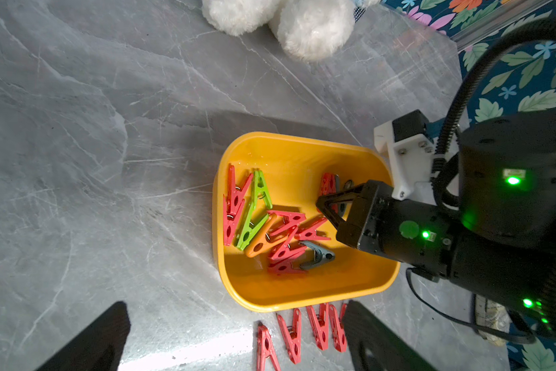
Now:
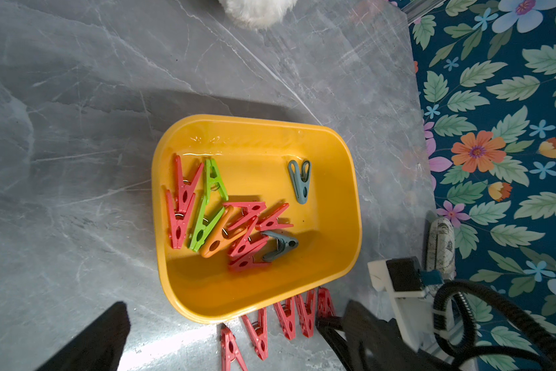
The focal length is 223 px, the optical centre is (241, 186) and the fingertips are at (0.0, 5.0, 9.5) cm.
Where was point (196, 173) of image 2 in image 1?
[246, 182]
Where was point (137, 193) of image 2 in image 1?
[196, 194]
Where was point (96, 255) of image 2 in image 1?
[162, 242]
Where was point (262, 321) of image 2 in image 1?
[297, 326]
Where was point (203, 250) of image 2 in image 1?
[248, 250]
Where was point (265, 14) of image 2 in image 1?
[318, 51]
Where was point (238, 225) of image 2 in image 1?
[279, 231]
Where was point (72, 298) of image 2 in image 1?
[142, 274]
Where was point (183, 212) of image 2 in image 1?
[234, 214]
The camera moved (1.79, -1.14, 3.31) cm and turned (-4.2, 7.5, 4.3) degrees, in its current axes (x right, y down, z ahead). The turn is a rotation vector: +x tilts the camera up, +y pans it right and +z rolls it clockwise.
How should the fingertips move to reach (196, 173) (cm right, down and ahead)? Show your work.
Same point in image 1: (246, 182)
Lens distortion: small
Corrected for the turn = (246, 182) rotated by (4.2, -7.5, -4.3) degrees = (216, 166)
Shift in x = 216 - 196 = 20 px
Pixels from centre = 216 - 241 = -25 px
Depth = (focal length × move right - pixels from centre × move ahead) / shift = (223 × 1.79 - (-25) × 3.31) / 20 = (399.17 - (-82.75)) / 20 = 481.92 / 20 = 24.1 cm
Right of the camera = (x - centre x) × depth / focal length = (196 - 241) × 24.1 / 223 = -4.9 cm
Down from the camera = (y - centre y) × depth / focal length = (173 - 186) × 24.1 / 223 = -1.4 cm
Offset = (right, down, depth) - fingertips = (-4.9, -1.4, 24.1) - (0.0, 5.0, 9.5) = (-4.9, -6.4, 14.6) cm
Between the fingers? no
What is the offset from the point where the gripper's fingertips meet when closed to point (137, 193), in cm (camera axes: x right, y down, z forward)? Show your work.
Same point in image 1: (196, 194)
Lens distortion: small
Corrected for the turn = (196, 194) rotated by (4.2, -7.5, -4.3) degrees = (165, 182)
Shift in x = 165 - 137 = 28 px
Pixels from centre = 165 - 241 = -76 px
Depth = (focal length × move right - pixels from centre × move ahead) / shift = (223 × 1.79 - (-76) × 3.31) / 28 = (399.17 - (-251.56)) / 28 = 650.73 / 28 = 23.2 cm
Right of the camera = (x - centre x) × depth / focal length = (137 - 241) × 23.2 / 223 = -10.8 cm
Down from the camera = (y - centre y) × depth / focal length = (193 - 186) × 23.2 / 223 = 0.7 cm
Offset = (right, down, depth) - fingertips = (-10.8, 0.7, 23.2) - (0.0, 5.0, 9.5) = (-10.8, -4.3, 13.7) cm
Between the fingers? no
